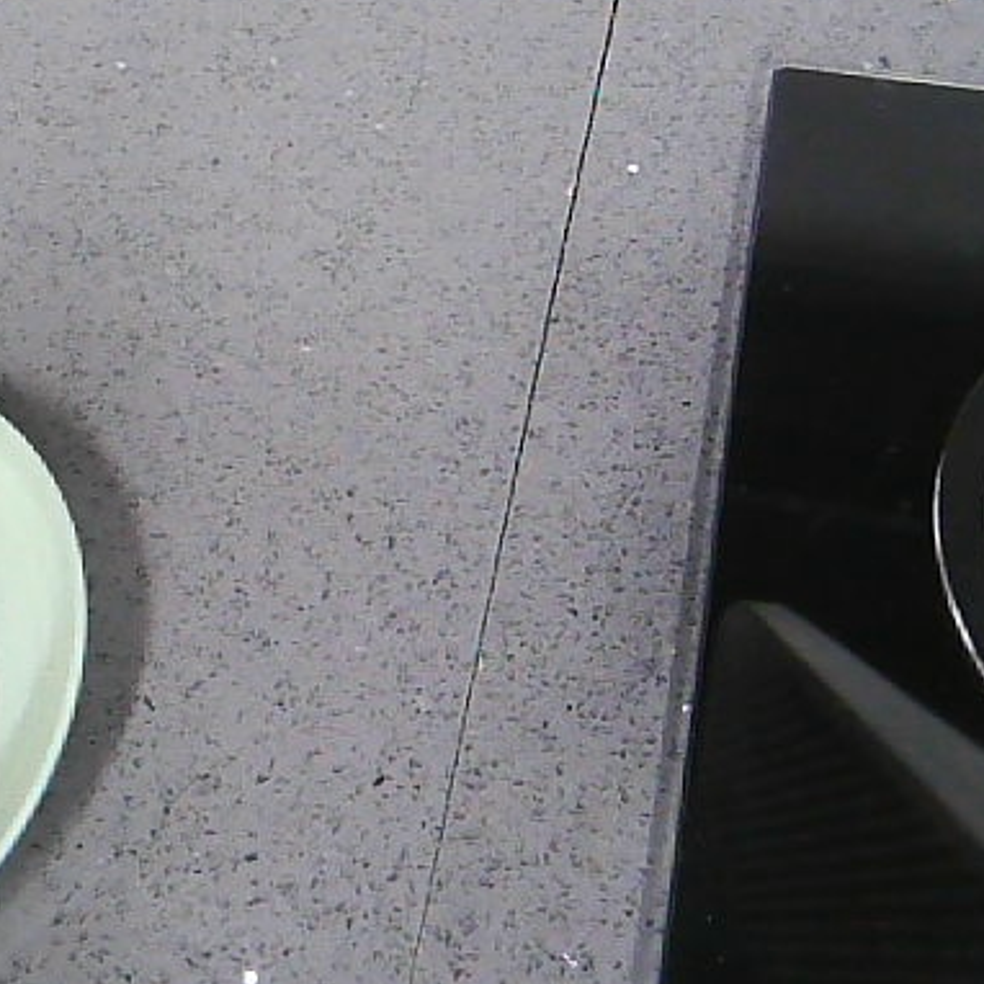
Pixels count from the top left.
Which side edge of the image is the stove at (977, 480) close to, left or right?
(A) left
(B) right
B
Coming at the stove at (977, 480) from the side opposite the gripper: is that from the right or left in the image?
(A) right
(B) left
A
